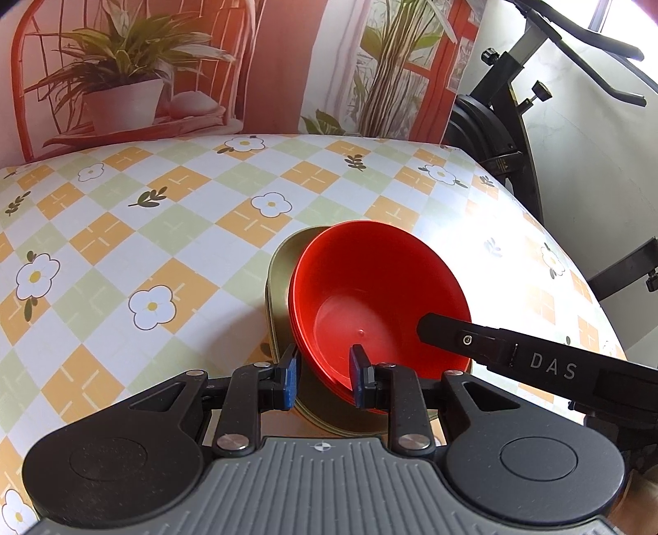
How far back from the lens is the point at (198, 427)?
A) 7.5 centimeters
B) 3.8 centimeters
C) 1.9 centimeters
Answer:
A
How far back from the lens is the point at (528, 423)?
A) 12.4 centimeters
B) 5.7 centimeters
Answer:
B
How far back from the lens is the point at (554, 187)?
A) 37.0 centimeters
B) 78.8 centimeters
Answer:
B
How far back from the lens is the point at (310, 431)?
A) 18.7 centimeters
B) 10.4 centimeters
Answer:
A
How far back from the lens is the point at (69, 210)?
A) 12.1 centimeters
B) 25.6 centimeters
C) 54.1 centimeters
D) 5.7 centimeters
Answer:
B
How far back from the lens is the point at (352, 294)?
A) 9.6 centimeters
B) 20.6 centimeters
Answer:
B
